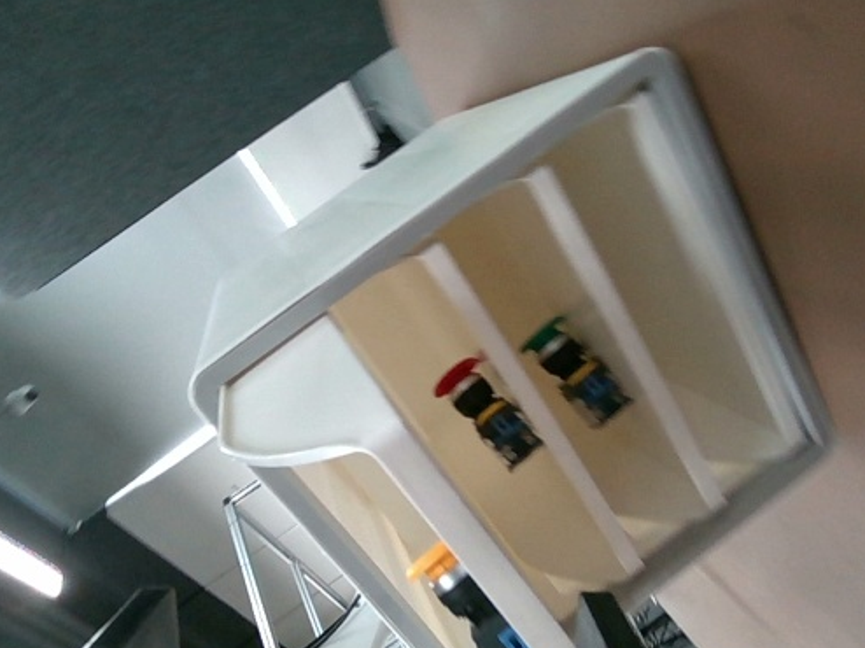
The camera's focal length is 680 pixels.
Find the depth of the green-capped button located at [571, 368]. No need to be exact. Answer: 46 cm.
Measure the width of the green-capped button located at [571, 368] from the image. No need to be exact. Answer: 3 cm.
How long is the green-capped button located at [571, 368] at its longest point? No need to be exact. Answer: 8 cm.
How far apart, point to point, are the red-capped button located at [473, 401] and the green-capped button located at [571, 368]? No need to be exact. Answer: 7 cm.
